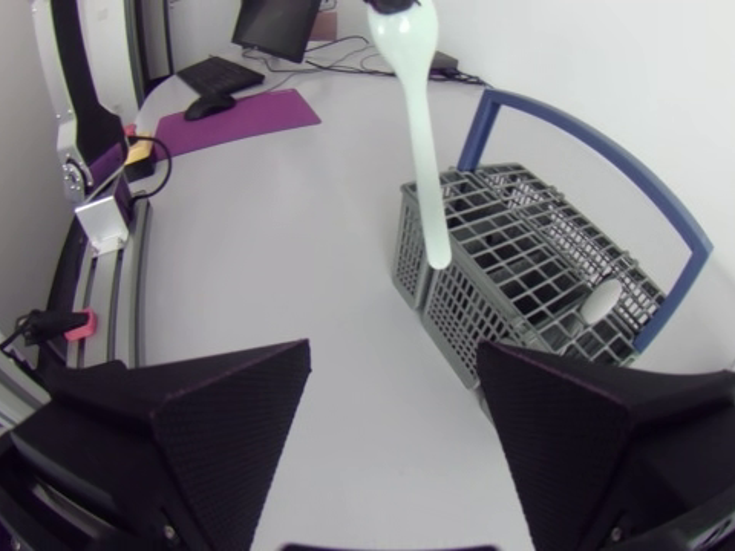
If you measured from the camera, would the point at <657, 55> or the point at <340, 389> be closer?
point at <340, 389>

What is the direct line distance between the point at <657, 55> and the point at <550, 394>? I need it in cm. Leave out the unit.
77.5

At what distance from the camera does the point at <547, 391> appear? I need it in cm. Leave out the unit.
6.5

